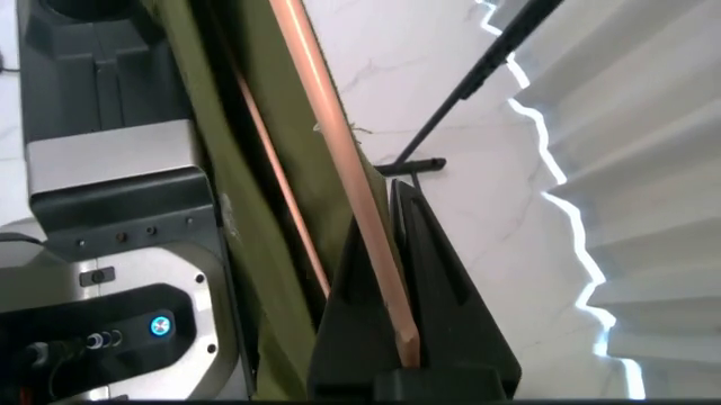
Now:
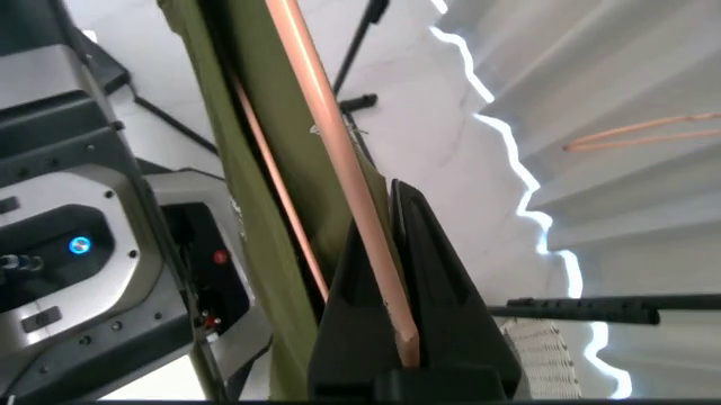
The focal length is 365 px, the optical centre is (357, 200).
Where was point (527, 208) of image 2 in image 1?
[589, 303]
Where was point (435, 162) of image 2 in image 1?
[495, 237]
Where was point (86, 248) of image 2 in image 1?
[166, 330]
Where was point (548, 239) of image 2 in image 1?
[608, 341]
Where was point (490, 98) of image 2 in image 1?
[562, 179]
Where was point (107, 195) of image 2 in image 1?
[198, 279]
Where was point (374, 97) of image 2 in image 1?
[442, 161]
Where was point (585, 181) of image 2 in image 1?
[663, 289]
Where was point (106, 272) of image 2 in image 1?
[181, 365]
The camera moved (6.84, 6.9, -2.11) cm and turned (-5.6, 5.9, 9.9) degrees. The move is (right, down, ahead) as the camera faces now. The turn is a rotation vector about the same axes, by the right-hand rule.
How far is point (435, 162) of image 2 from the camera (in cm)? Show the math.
Same point in image 1: (495, 237)
Lens distortion: small
With the camera's turn undone = (495, 237) rotated by (5.6, -5.9, -9.9) degrees = (455, 180)
Shift in x = 455 - 435 = 20 px
Pixels from centre = 455 - 357 = 98 px
Depth = (focal length * move right - pixels from centre * move ahead) / shift = (365 * 6.84 - 98 * (-2.11)) / 20 = (2496.6 - (-206.78)) / 20 = 2703.38 / 20 = 135.2 cm
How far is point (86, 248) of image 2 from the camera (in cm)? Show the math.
Same point in image 1: (166, 330)
Lens distortion: small
With the camera's turn undone = (166, 330) rotated by (5.6, -5.9, -9.9) degrees = (147, 332)
Shift in y = 332 - 248 = 84 px
Pixels from centre = 332 - 200 = 132 px
Depth = (focal length * move down - pixels from centre * move ahead) / shift = (365 * 6.9 - 132 * (-2.11)) / 84 = (2518.5 - (-278.52)) / 84 = 2797.02 / 84 = 33.3 cm
